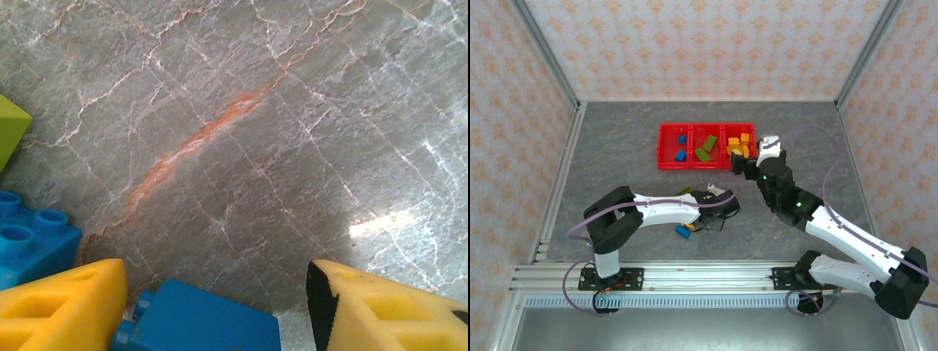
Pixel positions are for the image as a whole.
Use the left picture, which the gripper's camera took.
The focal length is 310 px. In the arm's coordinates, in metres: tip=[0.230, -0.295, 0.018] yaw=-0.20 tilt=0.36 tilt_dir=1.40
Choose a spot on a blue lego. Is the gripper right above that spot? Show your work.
Blue lego: pixel (203, 321)
Where the gripper would land: (218, 267)
Gap right in the image ≈ -0.004 m
Gap up in the image ≈ -0.008 m
Image right, in the arm's axes = (cos(yaw), sin(yaw)) = (cos(-0.20), sin(-0.20)) = (0.980, -0.199)
Image up, in the arm's axes = (-sin(yaw), cos(yaw)) = (0.199, 0.980)
Move = gap right × image right + gap up × image up = -0.004 × (0.980, -0.199) + (-0.008) × (0.199, 0.980) = (-0.006, -0.007) m
Goal = tip + move = (0.230, -0.295) + (-0.006, -0.007) = (0.224, -0.302) m
Length of the move = √((-0.006)² + (-0.007)²) = 0.009 m
Lined up (within 0.02 m)? 0.009 < 0.02, so yes
